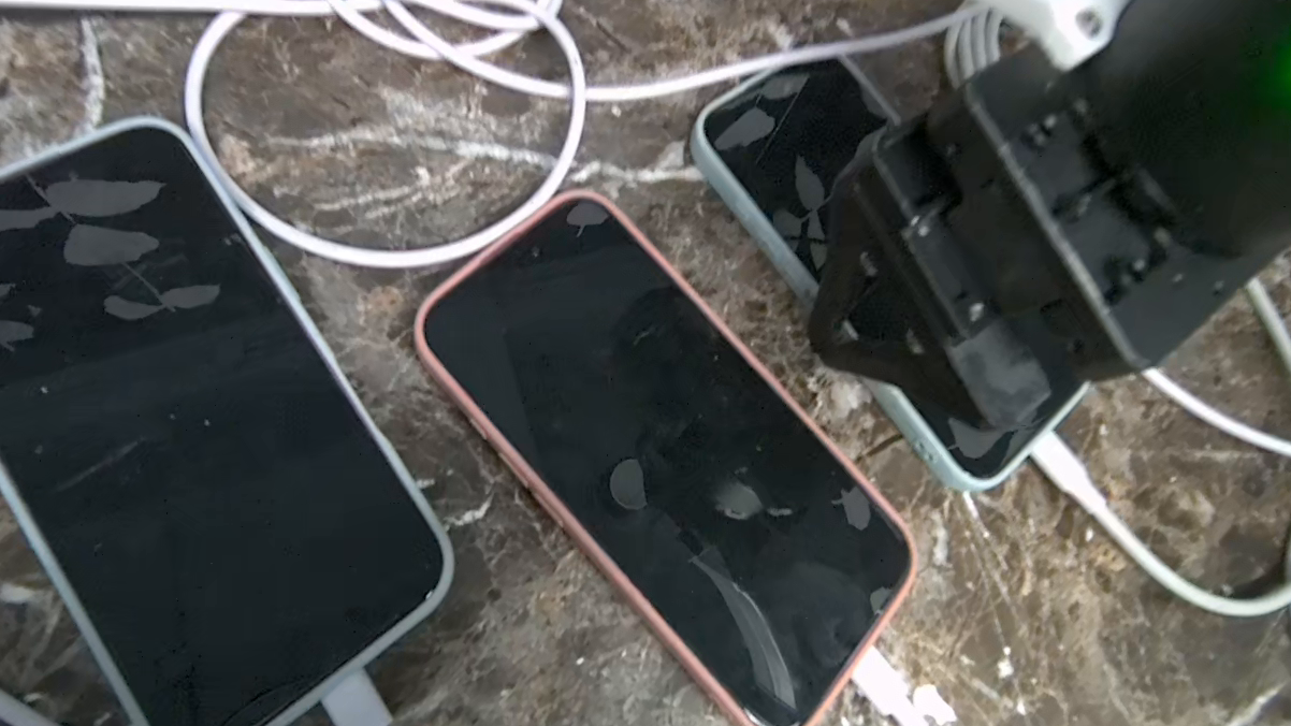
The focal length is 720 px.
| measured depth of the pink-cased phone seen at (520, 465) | 195 mm |
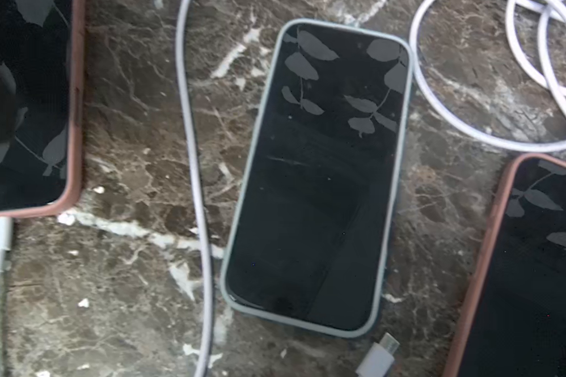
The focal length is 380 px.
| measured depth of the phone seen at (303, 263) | 178 mm |
